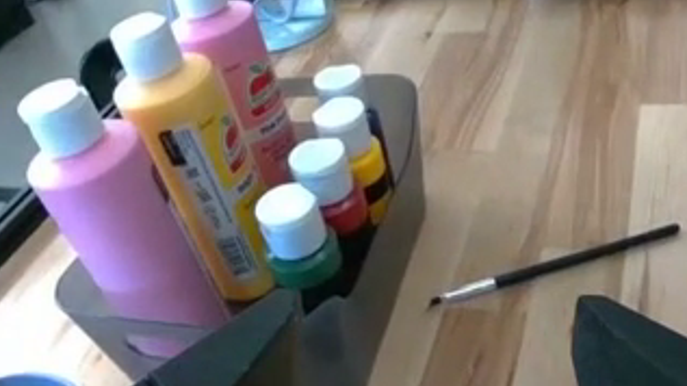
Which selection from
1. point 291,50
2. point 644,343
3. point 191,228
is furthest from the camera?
point 291,50

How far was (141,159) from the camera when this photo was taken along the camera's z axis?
0.305 m

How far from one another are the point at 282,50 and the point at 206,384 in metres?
0.612

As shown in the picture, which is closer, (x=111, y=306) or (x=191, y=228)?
(x=111, y=306)

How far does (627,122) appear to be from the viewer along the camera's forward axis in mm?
457

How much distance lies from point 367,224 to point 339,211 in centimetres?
2.2

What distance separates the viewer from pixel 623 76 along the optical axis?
1.640 ft

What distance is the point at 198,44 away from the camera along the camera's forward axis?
1.215 ft

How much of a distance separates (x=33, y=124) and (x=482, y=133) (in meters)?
0.300

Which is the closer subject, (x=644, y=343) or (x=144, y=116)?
(x=644, y=343)

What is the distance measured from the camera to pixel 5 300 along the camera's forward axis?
0.468 m

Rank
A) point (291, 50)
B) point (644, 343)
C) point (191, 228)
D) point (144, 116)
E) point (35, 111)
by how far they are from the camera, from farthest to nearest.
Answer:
point (291, 50) > point (191, 228) > point (144, 116) > point (35, 111) > point (644, 343)

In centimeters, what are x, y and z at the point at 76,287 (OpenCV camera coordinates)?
(-12.3, 4.4, 32.8)

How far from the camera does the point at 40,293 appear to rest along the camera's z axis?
465 millimetres

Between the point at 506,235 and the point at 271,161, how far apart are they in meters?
0.143

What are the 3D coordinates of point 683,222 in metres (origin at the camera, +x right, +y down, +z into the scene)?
(0.187, 0.016, 0.376)

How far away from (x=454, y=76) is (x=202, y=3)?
245 mm

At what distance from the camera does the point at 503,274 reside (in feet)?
1.238

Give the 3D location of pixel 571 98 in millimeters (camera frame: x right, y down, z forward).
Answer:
(162, -67, 493)

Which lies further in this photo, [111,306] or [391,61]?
[391,61]

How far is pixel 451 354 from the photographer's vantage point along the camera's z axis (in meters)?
0.345

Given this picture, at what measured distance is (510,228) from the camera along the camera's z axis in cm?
40.6

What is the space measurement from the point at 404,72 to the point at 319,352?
0.335 m
